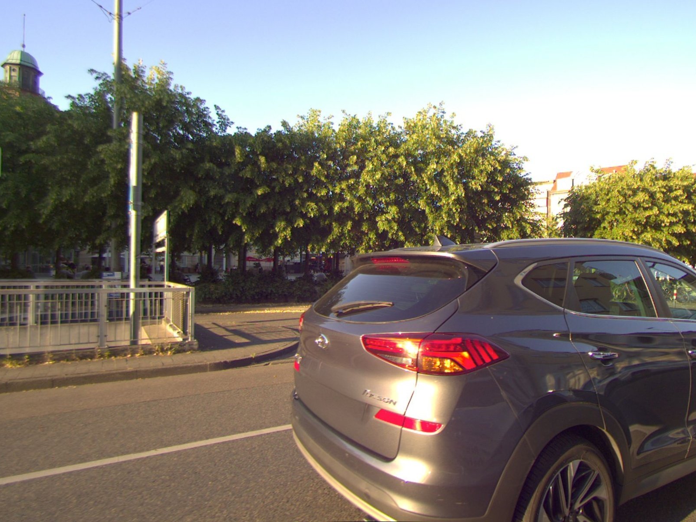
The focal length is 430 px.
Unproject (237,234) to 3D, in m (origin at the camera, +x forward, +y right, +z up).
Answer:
(16.26, -4.07, 0.96)

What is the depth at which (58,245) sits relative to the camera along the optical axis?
17977 mm

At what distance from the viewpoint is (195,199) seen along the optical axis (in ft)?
52.2

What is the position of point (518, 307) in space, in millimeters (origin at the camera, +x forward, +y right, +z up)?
(1974, 810, -212)

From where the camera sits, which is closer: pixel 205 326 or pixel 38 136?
pixel 205 326

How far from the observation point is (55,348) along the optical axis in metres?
10.2

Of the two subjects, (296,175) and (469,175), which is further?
(469,175)

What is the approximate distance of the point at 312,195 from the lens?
17.0 metres

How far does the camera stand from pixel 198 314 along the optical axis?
1373 centimetres

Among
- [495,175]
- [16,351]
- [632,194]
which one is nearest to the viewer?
[16,351]

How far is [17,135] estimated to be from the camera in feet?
49.0

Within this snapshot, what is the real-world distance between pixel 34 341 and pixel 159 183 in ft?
24.3

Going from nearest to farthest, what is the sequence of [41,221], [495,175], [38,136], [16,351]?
1. [16,351]
2. [38,136]
3. [41,221]
4. [495,175]

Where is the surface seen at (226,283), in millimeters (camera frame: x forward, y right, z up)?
(16822, -4624, -830)

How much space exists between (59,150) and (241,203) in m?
6.13

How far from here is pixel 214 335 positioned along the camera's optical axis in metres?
9.09

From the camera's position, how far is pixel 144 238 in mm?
16001

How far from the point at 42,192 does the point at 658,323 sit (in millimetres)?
17565

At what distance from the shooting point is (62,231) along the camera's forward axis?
50.5 feet

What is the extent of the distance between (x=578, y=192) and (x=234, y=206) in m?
17.7

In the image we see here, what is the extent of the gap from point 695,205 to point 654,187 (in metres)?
4.10

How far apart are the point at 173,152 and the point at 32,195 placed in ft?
15.6

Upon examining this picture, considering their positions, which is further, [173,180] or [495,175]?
[495,175]
